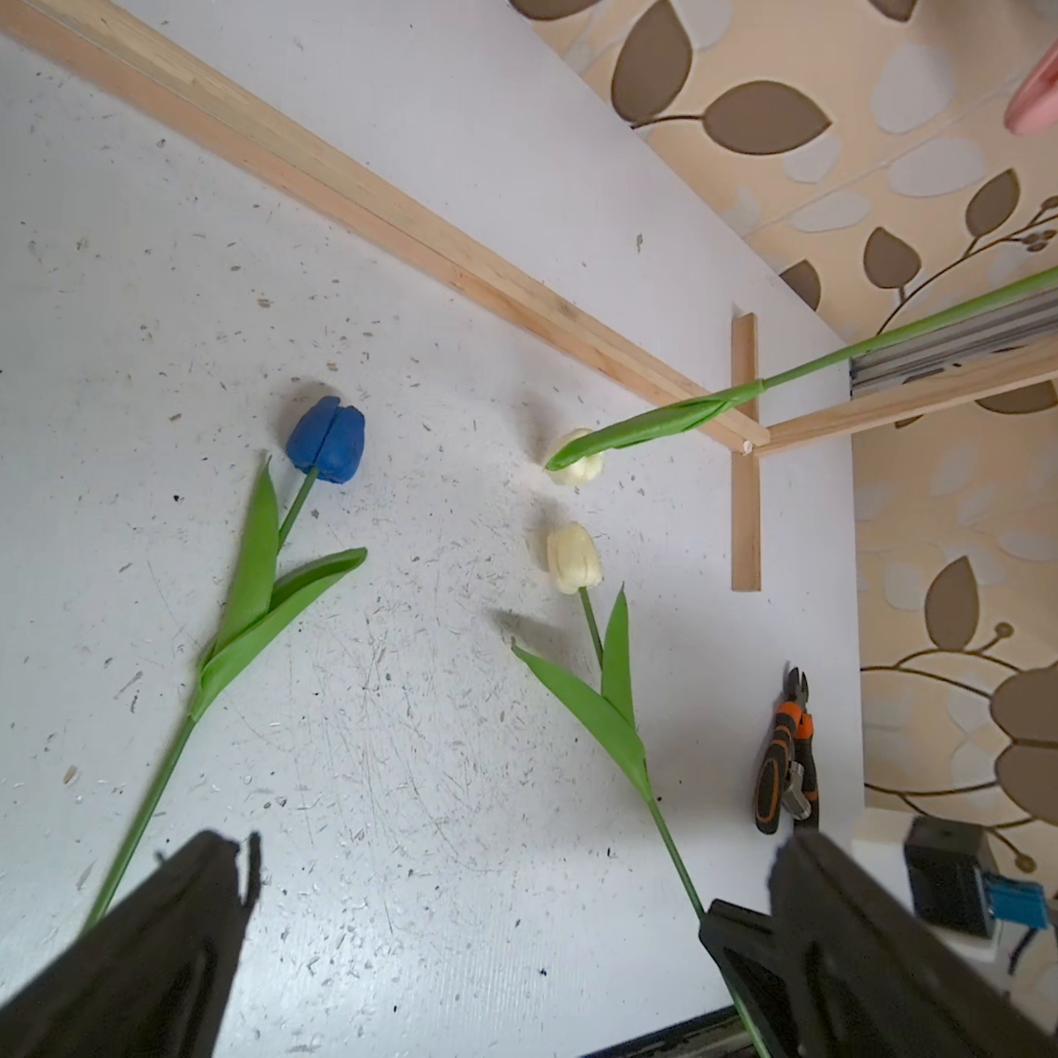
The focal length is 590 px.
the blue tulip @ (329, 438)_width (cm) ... 3
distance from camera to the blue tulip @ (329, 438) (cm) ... 30
